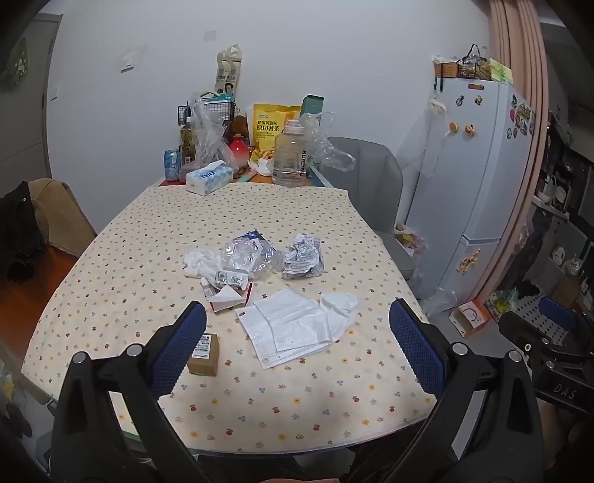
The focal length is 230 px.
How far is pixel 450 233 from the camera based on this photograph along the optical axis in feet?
3.52

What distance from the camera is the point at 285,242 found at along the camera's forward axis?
1.539ft

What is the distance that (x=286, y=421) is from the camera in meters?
0.18

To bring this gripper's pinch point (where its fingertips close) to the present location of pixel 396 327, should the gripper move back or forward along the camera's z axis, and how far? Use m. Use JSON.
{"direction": "back", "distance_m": 0.028}

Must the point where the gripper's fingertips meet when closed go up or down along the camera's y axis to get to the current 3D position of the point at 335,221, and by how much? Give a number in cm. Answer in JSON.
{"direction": "up", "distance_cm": 7.9}

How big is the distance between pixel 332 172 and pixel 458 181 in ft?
2.31

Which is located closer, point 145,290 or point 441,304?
point 145,290

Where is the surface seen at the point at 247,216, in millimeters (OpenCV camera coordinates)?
(-121, -53, 549)

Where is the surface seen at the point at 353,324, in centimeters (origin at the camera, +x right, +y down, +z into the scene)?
(8.1, 12.4, 30.5)

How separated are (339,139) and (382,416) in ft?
3.91

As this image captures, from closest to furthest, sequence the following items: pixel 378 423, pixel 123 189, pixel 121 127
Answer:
1. pixel 378 423
2. pixel 121 127
3. pixel 123 189

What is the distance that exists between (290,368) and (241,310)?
103mm

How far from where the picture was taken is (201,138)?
2.463 feet

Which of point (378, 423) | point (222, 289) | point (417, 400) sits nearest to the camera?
point (378, 423)

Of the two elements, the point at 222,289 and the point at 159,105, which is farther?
the point at 159,105

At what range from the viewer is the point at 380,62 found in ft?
3.06

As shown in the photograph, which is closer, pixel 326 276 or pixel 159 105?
pixel 326 276

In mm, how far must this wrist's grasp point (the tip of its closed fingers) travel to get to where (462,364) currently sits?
96

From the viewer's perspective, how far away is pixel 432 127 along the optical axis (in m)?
1.08

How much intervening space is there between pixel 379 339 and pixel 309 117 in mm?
736

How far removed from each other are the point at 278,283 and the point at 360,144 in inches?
41.32

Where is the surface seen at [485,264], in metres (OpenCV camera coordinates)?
(1.223, 0.168, 1.099)

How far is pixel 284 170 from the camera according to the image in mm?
745

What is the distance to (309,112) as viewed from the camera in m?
1.00

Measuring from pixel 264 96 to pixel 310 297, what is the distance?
1.04 metres

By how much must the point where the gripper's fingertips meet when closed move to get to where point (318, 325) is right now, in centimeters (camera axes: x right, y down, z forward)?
(2.7, 7.3, 13.8)

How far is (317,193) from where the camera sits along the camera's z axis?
74.5 cm
